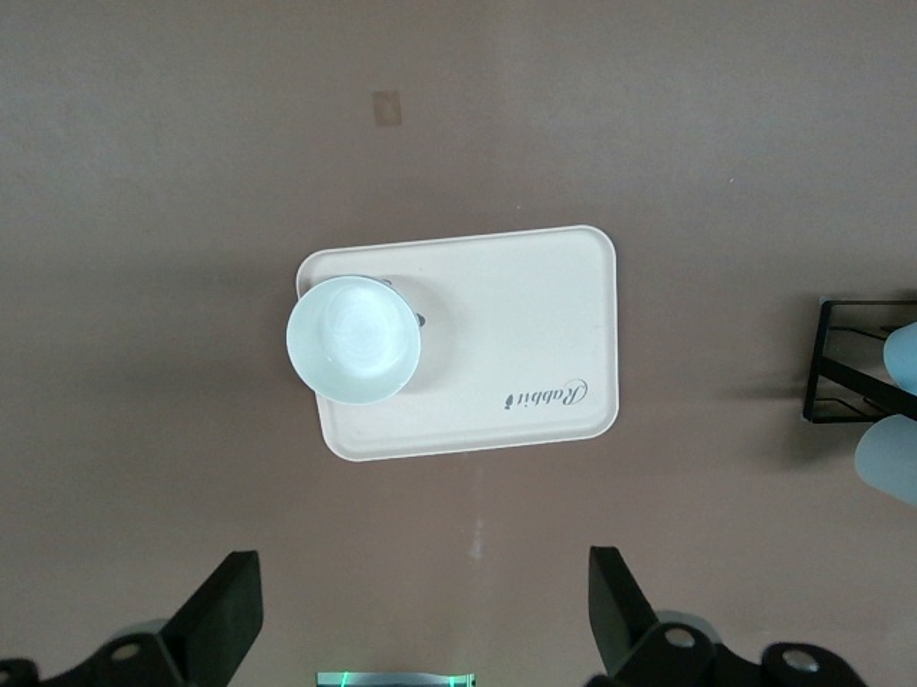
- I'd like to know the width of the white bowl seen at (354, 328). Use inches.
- 5 in, roughly.
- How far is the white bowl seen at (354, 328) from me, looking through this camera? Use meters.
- About 0.53 m from the camera.
